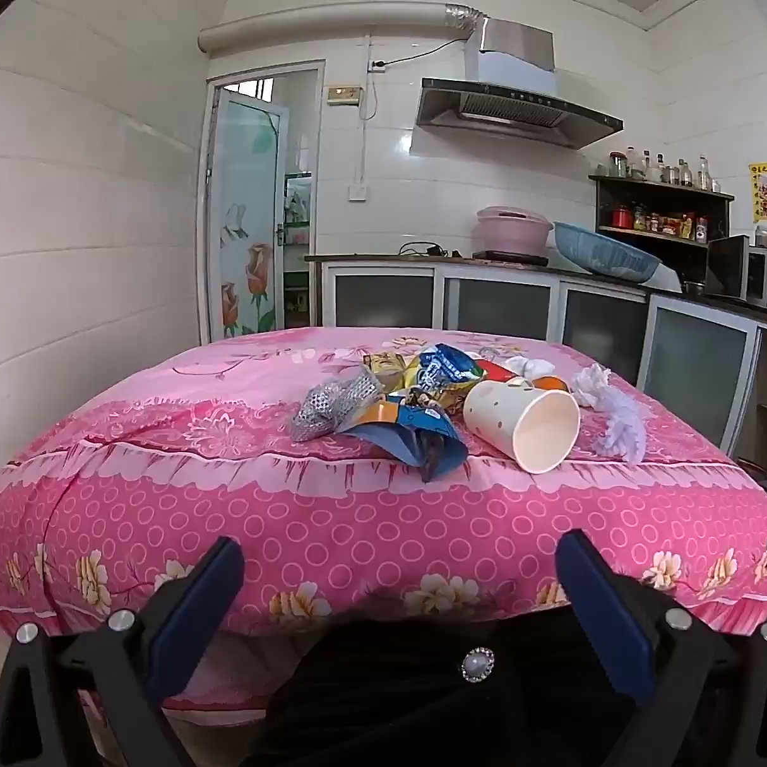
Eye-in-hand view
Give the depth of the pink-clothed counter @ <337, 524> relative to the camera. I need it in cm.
approx. 24.2 cm
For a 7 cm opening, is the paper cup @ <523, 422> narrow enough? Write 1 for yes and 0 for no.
1
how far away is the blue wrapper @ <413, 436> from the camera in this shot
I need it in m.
approx. 0.269 m
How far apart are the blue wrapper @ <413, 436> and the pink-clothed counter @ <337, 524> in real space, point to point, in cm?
approx. 8.0 cm
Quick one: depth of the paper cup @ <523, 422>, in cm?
approx. 27.6 cm
